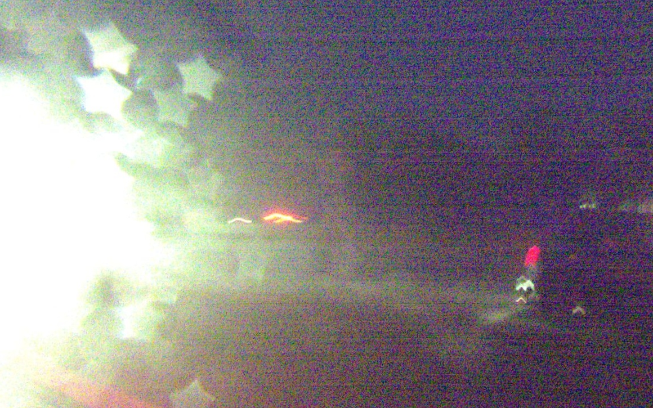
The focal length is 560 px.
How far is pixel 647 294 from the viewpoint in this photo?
5708mm

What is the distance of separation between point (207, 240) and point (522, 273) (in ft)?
64.4

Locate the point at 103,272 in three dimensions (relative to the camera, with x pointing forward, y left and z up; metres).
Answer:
(13.91, 5.33, -1.59)

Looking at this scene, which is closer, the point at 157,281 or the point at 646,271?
the point at 646,271

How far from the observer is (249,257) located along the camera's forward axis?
16.9 metres

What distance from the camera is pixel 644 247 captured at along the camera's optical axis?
20.8 ft

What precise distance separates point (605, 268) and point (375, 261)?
28.4 ft

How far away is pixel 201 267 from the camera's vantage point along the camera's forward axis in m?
14.3

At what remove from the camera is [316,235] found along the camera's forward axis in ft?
67.0

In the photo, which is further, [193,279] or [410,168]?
[410,168]

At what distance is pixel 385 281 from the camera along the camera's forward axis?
35.3 ft

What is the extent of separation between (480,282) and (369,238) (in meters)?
11.7

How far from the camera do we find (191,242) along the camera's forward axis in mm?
25243

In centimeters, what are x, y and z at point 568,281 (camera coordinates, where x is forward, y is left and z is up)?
(634, -280, -87)

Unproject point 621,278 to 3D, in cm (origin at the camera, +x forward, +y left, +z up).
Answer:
(589, -320, -79)

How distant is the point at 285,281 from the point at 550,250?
587cm

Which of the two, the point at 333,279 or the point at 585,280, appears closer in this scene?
the point at 585,280

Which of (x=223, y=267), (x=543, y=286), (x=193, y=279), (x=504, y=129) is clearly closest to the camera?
(x=543, y=286)

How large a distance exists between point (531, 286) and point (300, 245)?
14.3 meters

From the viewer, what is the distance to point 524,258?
6.66 meters

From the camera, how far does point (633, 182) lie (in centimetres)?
4241

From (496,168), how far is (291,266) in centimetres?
3912

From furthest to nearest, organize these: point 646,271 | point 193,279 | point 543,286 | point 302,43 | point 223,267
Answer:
point 223,267 > point 193,279 > point 543,286 > point 646,271 > point 302,43
